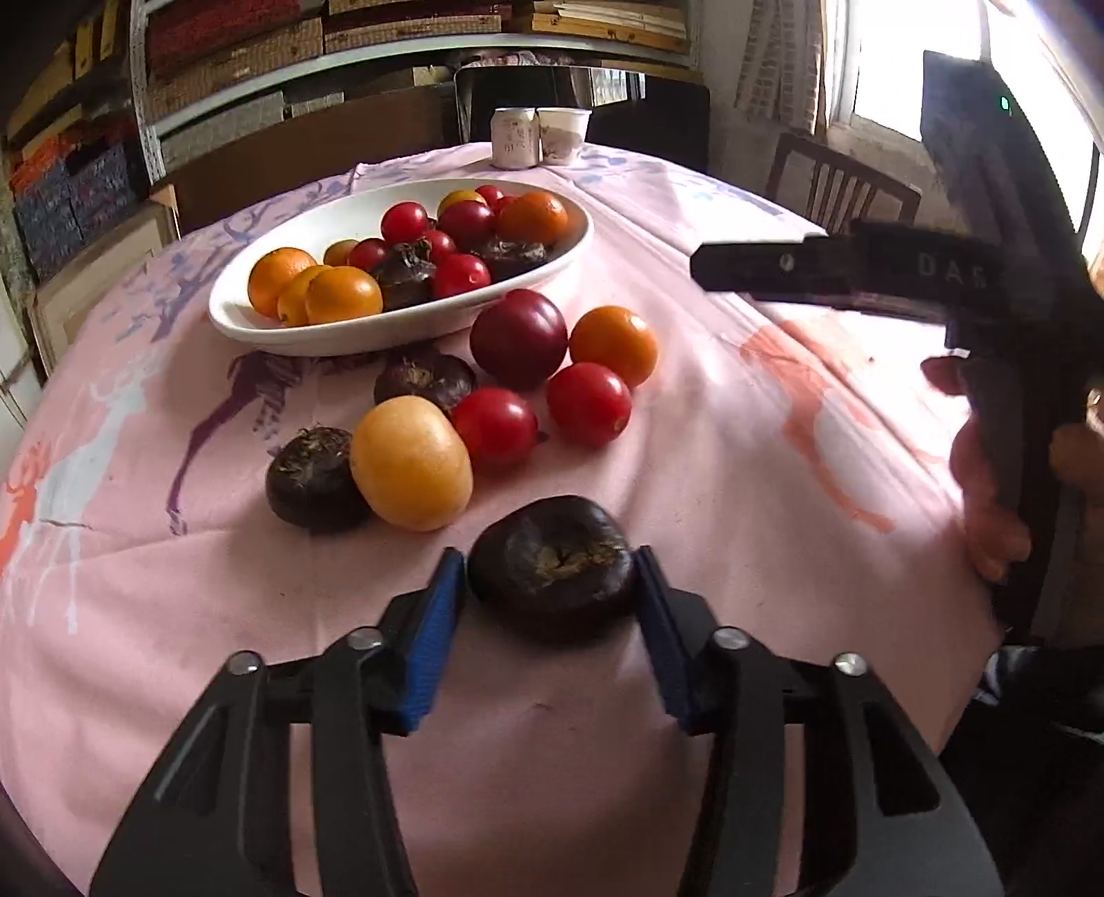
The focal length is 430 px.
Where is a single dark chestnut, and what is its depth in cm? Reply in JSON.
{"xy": [553, 563], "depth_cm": 10.7}
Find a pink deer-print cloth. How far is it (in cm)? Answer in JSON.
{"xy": [725, 428], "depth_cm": 16.4}
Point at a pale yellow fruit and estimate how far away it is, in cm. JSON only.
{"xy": [411, 464], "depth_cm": 11.1}
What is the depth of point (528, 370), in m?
0.17
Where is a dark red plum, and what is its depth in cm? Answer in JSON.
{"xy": [519, 339], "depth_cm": 16.0}
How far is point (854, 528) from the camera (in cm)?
12.6
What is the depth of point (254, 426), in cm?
16.8
